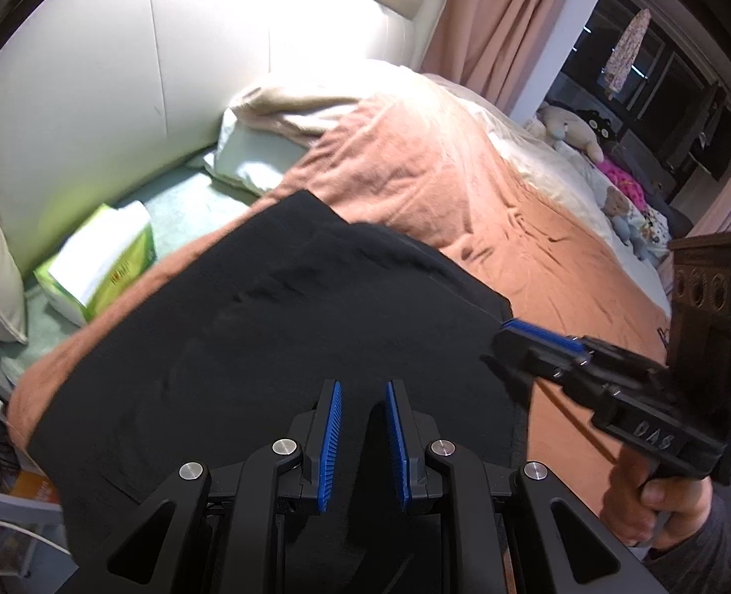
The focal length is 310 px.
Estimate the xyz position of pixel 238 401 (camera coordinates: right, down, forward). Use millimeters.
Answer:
(-62, 51, 136)

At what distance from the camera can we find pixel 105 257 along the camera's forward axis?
214 millimetres

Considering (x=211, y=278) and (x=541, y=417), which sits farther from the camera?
(x=541, y=417)

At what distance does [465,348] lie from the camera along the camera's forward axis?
0.182 m

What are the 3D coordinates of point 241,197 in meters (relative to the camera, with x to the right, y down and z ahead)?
(-0.187, -0.152, 0.421)

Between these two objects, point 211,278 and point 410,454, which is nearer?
point 410,454

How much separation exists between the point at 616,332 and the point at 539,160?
679 millimetres

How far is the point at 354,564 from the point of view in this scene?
0.096 meters

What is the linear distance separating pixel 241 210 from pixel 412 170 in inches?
9.67

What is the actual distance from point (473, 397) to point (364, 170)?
298 mm

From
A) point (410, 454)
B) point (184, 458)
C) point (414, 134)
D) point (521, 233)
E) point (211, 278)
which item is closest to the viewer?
point (410, 454)

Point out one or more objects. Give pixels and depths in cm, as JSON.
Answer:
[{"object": "pants", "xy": [268, 362], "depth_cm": 15.3}]

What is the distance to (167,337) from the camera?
151 millimetres

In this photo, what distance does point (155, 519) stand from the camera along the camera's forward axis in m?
0.041

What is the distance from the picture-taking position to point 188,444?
0.114 m

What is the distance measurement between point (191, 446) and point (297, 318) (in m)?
0.092

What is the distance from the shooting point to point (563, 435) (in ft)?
1.069

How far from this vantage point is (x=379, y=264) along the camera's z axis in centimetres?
20.6
